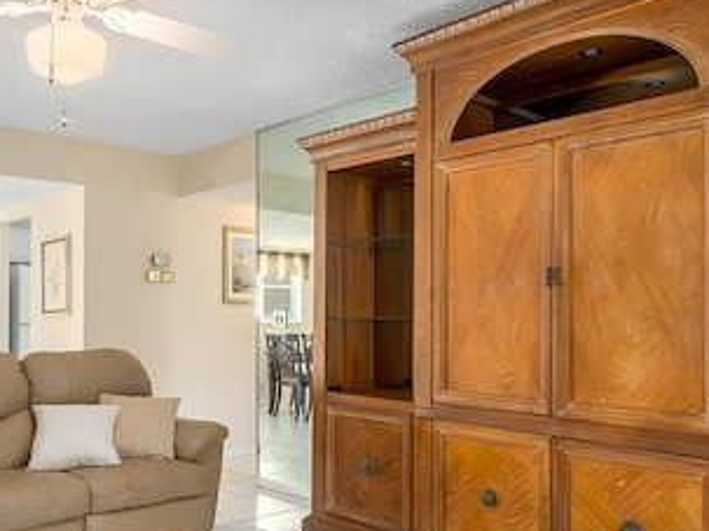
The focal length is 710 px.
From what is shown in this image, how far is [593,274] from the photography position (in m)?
2.70

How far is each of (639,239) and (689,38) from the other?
2.16ft

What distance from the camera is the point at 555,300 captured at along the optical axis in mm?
2771

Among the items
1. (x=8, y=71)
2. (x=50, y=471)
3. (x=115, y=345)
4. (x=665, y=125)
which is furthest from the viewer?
(x=115, y=345)

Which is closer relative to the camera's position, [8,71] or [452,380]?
[452,380]

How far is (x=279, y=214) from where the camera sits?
4865 millimetres

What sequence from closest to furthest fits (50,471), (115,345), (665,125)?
1. (665,125)
2. (50,471)
3. (115,345)

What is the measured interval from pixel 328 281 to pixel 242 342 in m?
2.43

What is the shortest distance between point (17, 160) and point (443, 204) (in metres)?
3.20

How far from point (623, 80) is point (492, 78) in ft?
1.91

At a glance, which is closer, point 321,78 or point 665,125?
point 665,125

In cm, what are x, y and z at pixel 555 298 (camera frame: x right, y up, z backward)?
(73, -13, -277)

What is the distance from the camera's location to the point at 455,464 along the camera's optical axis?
302 centimetres

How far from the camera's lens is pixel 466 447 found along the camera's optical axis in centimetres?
299

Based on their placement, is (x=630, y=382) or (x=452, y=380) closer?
(x=630, y=382)

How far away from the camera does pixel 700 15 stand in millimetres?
2515

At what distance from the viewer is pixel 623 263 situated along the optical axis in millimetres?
2633

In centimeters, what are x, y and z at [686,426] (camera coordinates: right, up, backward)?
(105, -53, -243)

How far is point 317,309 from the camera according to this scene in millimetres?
3830

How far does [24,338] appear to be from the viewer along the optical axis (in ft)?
24.3

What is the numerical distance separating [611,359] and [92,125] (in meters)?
3.63

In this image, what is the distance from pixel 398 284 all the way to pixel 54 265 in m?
2.97

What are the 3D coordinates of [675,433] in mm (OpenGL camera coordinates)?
(1031, -562, -2462)
